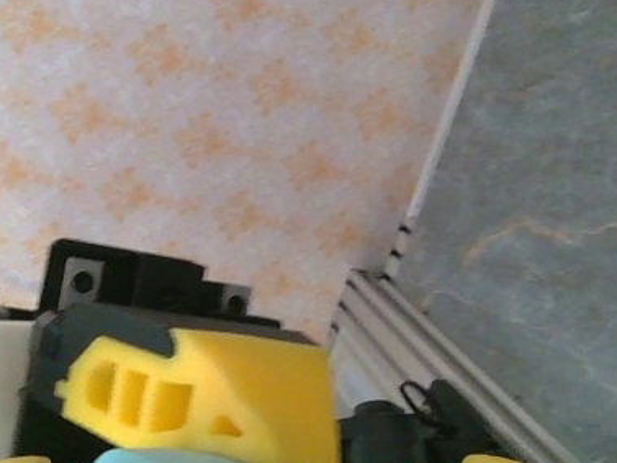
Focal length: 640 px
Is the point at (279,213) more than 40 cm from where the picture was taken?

Yep.

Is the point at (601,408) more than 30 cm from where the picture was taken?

Yep.

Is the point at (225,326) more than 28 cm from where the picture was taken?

Nope.

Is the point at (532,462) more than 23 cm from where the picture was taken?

Yep.

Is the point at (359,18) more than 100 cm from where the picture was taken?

Nope.

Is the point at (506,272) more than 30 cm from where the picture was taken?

Yep.

